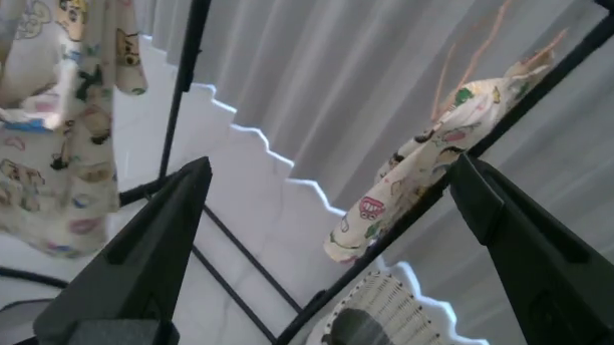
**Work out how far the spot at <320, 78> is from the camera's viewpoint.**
Approximately 1352 millimeters

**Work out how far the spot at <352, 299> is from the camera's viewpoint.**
Approximately 806 millimeters

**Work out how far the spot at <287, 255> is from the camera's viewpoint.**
Approximately 1269 millimeters

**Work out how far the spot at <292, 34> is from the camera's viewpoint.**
Approximately 1348 millimeters

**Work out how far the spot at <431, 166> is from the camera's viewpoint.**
Approximately 497 millimeters

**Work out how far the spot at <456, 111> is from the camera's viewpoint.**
Approximately 407 millimeters

